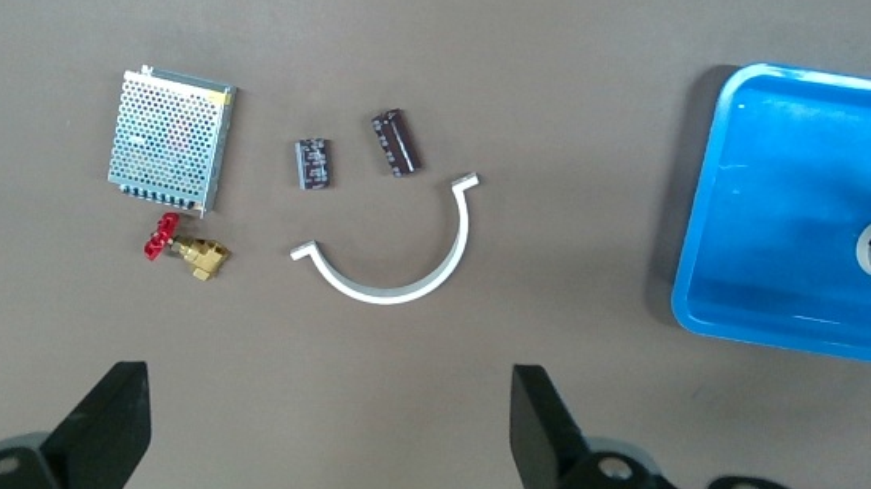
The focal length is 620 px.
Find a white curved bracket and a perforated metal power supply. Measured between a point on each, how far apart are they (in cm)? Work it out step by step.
White curved bracket: pixel (354, 289), depth ≈ 61.6 cm
Perforated metal power supply: pixel (175, 115), depth ≈ 58.3 cm
Gap across the image ≈ 24.1 cm
Depth gap = 61.6 - 58.3 = 3.3 cm
Total distance = sqrt(gap across the image^2 + depth gap^2) = sqrt(24.1^2 + 3.3^2) = 24.3 cm
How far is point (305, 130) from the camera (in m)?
0.61
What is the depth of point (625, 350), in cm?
63.2
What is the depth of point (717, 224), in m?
0.61
